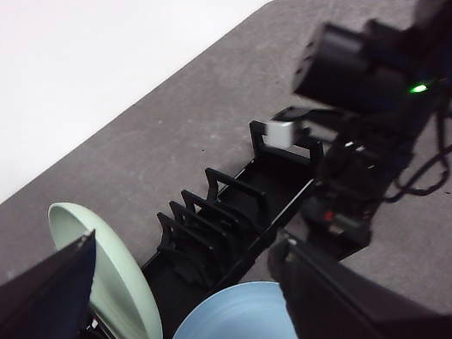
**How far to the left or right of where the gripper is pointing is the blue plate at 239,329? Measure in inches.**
Right 2.4 in

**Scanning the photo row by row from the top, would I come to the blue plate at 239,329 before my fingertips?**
No

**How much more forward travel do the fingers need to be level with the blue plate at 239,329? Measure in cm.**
23.2 cm

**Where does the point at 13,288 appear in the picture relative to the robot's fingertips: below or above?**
Below

